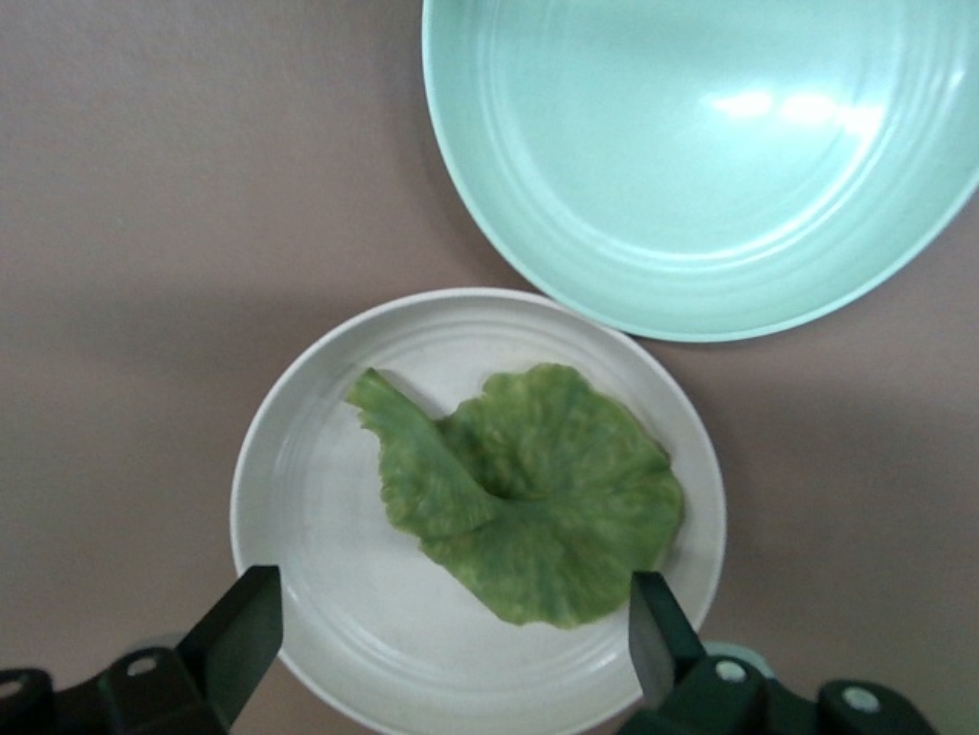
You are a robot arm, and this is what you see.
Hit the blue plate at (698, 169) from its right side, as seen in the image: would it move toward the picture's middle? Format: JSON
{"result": "yes"}
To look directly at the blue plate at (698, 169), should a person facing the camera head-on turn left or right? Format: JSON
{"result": "left"}
